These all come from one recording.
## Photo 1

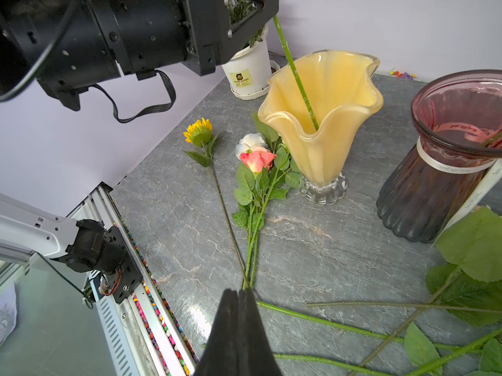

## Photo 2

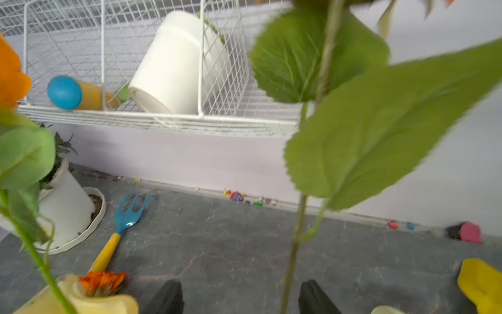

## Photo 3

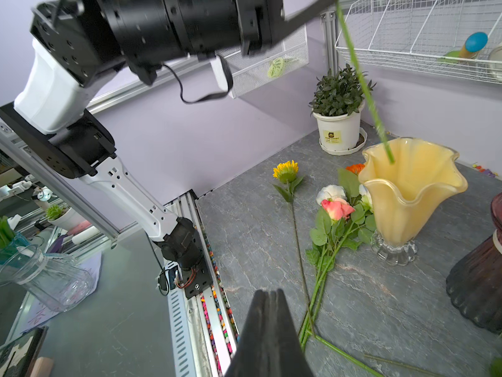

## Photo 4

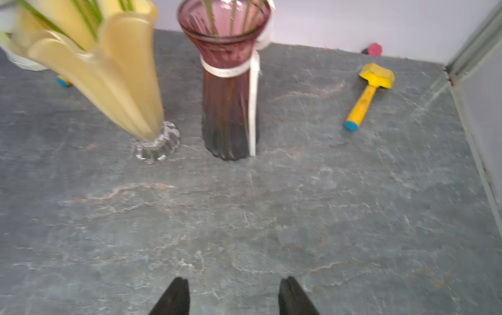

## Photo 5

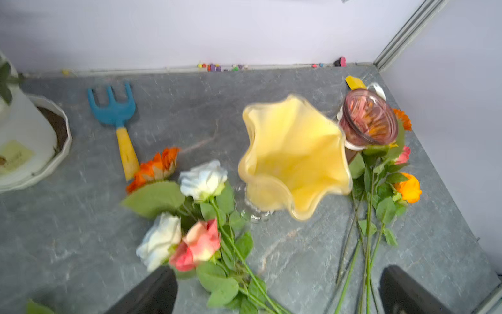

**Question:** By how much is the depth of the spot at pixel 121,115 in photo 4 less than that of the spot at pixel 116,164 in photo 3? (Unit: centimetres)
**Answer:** 12.8

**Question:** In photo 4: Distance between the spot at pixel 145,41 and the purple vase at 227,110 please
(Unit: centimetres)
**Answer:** 12.2

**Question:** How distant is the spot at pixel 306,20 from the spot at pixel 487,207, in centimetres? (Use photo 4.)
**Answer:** 46.8

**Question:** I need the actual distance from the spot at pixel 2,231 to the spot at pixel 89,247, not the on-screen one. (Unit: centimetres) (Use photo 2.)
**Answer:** 27.4

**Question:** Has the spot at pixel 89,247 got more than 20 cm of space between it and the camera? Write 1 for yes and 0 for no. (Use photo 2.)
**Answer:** 1

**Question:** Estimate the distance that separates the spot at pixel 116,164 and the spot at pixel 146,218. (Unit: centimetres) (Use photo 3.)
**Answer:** 12.0

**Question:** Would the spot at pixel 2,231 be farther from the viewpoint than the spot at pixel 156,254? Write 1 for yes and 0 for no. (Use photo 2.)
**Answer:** 1

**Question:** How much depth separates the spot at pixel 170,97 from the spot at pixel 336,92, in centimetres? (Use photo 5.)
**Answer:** 13.2

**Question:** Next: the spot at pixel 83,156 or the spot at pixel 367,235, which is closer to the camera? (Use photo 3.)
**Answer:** spot at pixel 83,156

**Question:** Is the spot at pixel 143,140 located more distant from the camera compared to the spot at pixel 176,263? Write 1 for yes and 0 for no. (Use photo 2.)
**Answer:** 1

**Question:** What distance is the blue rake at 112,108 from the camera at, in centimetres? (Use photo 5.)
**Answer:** 44.0

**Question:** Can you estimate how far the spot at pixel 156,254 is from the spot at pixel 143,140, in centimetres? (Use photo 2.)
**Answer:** 22.9

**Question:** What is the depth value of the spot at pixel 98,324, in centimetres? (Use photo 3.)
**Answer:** 58.2

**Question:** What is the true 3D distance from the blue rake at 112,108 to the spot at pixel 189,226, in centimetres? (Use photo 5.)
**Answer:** 25.7

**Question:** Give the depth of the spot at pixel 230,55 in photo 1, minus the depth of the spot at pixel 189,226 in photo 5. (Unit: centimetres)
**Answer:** -22.9

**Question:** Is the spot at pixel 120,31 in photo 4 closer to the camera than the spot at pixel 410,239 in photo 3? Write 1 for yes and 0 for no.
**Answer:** 1

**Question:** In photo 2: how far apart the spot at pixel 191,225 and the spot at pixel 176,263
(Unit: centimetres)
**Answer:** 7.8

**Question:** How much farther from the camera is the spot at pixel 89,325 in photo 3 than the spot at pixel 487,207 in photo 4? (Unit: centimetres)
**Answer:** 20.7

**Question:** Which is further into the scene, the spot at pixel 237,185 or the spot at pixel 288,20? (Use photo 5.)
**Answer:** spot at pixel 288,20

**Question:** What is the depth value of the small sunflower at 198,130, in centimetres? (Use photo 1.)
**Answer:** 57.1

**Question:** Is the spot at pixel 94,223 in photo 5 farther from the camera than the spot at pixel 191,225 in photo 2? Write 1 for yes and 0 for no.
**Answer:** 0

